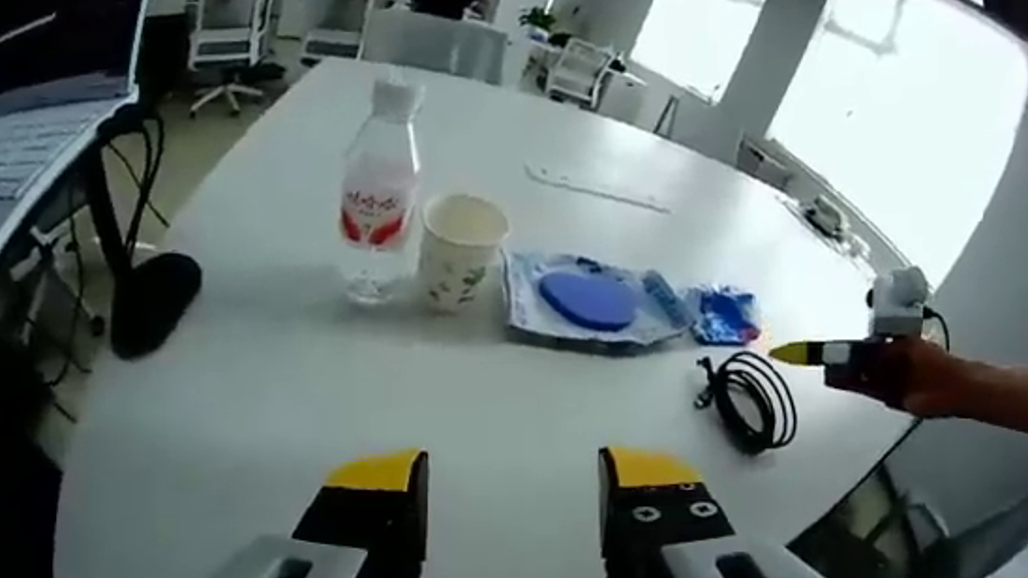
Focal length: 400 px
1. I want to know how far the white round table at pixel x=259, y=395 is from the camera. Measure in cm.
21.3 cm
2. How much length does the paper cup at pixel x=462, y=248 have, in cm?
9.5 cm
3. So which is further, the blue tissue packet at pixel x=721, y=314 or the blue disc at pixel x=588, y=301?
the blue tissue packet
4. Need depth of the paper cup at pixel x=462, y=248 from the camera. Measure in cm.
27.6 cm
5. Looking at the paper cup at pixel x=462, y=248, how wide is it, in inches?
2.3 in
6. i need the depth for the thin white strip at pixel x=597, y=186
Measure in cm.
66.1 cm
